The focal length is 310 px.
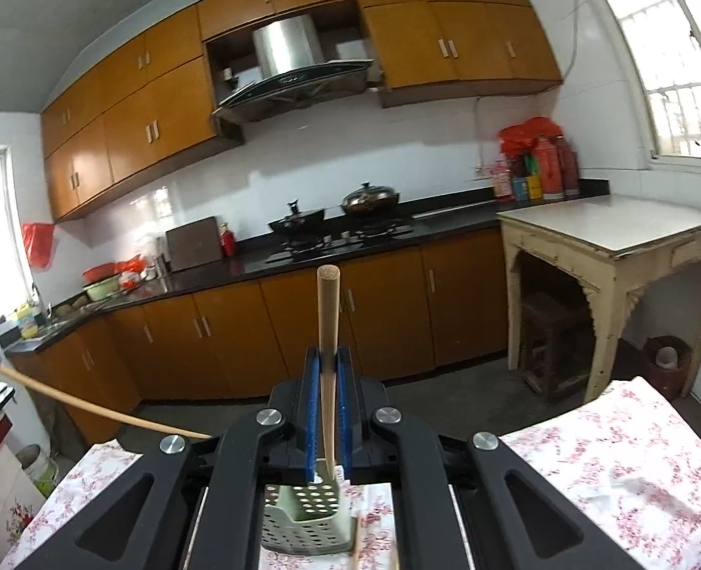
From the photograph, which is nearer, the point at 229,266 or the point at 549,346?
the point at 549,346

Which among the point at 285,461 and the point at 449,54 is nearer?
the point at 285,461

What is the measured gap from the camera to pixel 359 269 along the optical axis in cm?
140.8

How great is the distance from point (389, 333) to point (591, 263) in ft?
3.318

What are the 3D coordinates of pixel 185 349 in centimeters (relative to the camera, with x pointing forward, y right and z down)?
(156.5, -92.5, 37.2)

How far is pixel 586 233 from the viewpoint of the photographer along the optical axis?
0.707 m

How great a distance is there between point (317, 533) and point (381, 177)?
5.985 ft

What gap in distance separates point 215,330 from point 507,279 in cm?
147.6

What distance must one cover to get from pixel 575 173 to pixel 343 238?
1.450 metres

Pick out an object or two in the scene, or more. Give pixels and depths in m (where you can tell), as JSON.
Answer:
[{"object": "pale handle", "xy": [328, 333], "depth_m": 0.109}, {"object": "floral tablecloth", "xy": [608, 444]}]

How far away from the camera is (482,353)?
1.555m

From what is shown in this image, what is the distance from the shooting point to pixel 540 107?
160.6 cm

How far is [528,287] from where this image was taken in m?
1.346

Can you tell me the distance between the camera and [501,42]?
1.202 meters

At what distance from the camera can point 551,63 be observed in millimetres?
1209

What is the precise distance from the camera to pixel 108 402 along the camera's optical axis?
1.386m

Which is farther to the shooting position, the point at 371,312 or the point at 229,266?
the point at 229,266

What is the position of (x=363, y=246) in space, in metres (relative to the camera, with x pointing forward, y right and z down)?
(1.411, 0.058, -0.175)
